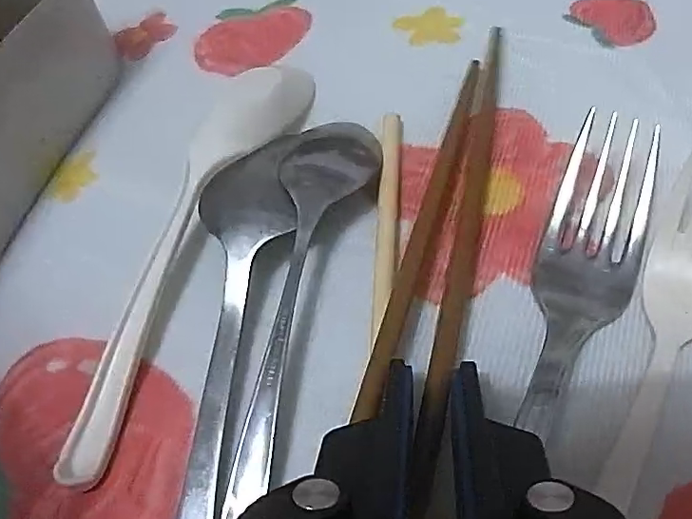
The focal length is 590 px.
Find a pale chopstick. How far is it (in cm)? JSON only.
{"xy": [389, 207], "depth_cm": 15.9}
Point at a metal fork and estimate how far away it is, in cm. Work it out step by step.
Pixel: (585, 271)
Edge pixels: (534, 261), (632, 294)
Span in pixels = √((632 − 534)² + (294 − 261)²) = 103 px
Physical span ≈ 2.7 cm
Depth = focal length × physical span / span in pixels = 590 × 2.7 / 103 = 15.5 cm
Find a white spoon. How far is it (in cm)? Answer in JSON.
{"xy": [257, 104], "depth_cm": 18.0}
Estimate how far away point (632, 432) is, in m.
0.121
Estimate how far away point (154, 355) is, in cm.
14.2
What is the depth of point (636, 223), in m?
0.152
